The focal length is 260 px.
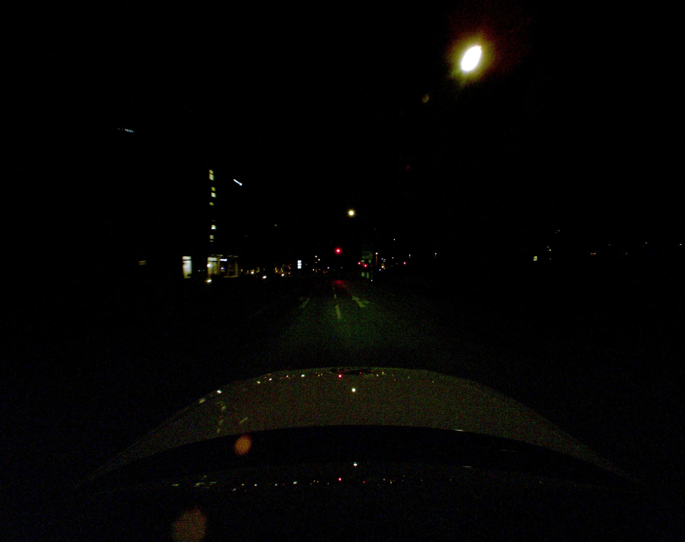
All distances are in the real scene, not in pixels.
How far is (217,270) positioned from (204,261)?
3.66 m

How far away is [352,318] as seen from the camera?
804 centimetres

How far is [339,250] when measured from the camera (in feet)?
190

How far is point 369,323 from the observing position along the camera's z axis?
23.7 feet

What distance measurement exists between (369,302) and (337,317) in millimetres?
3970

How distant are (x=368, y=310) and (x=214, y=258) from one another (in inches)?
1763

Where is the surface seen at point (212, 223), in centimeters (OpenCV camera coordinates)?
(-899, -300, 1705)

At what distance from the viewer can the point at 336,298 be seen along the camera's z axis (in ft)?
43.8

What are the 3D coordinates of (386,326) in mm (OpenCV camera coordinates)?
(1044, 1512, 6867)

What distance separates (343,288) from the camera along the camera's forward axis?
20.6m

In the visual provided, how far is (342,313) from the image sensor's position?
29.1 ft

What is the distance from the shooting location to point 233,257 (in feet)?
171

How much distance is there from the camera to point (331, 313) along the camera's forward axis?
9042 mm

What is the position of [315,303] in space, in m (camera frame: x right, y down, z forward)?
(-1.45, 1.52, 11.59)

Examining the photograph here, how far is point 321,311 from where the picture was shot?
9.46 m
